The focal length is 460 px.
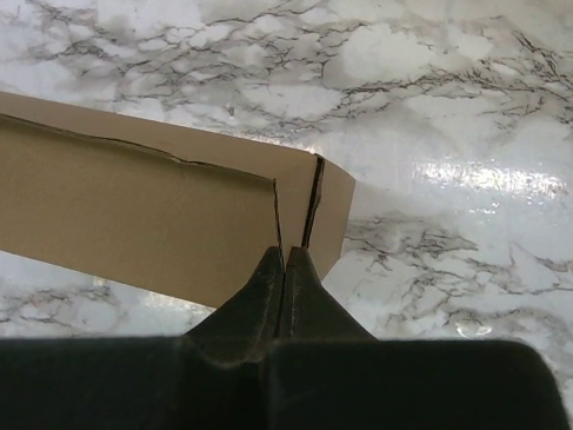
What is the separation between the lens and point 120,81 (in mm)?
378

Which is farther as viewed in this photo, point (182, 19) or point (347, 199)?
point (182, 19)

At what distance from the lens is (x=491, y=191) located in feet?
1.047

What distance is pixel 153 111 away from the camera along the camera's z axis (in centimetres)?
37.1

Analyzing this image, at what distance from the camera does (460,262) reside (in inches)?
12.78

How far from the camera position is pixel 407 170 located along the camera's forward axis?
33.1cm

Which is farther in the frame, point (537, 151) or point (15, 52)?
point (15, 52)

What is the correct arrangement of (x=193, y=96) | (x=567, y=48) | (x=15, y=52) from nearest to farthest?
(x=567, y=48)
(x=193, y=96)
(x=15, y=52)

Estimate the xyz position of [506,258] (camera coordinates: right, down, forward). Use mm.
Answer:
(155, 31, 318)

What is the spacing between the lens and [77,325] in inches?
15.32

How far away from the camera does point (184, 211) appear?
17.0cm

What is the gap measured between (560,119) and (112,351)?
1.146 ft

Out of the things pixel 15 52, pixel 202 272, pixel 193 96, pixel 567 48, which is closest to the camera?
pixel 202 272

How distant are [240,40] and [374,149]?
134 millimetres

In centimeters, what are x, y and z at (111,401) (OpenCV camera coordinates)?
(-1.2, 1.3, 3.2)

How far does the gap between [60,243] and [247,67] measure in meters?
0.218

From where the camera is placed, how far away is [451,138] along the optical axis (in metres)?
0.324

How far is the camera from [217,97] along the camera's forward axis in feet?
1.183

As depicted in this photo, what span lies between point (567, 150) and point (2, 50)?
0.459 m

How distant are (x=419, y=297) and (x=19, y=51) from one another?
1.267 ft

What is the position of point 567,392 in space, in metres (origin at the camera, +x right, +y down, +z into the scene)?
(0.194, 0.123, 0.311)

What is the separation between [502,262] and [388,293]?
8.3cm

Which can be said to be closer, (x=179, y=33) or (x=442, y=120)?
(x=442, y=120)
